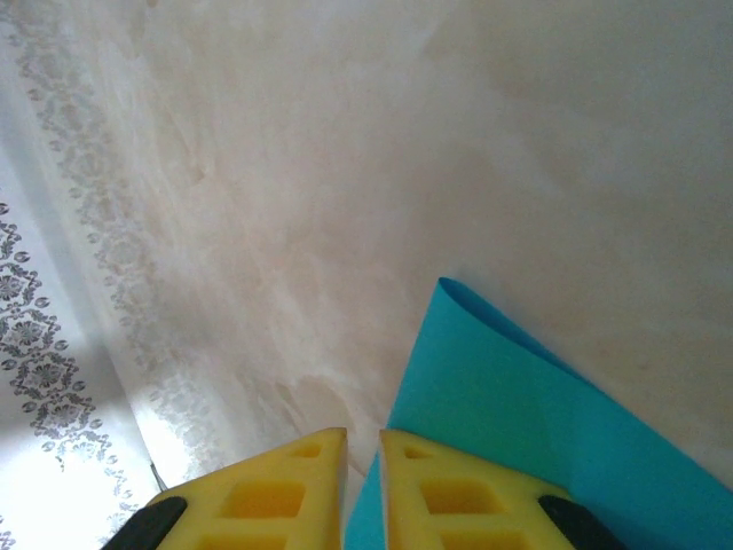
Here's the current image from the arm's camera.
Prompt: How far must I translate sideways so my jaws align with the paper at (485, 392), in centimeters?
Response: 1.8 centimeters right.

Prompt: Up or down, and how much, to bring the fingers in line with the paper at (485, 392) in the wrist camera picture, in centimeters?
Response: 2.6 centimeters up.

